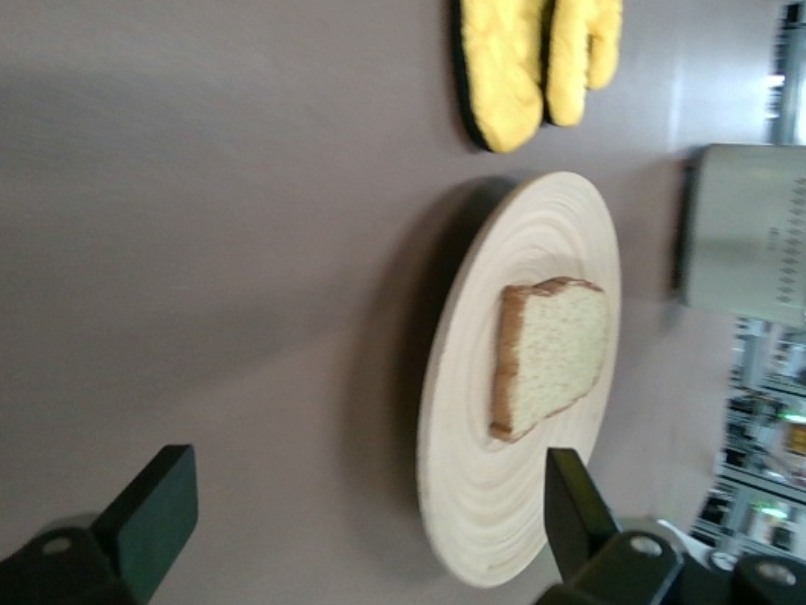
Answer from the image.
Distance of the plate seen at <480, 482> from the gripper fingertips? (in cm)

28.2

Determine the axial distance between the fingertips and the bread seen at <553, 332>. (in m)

0.285

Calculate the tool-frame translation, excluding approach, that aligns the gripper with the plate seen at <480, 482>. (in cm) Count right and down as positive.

(6.1, 11.9)

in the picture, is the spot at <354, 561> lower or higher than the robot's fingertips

lower

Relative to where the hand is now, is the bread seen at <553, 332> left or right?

right

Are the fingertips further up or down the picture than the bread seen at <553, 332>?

down

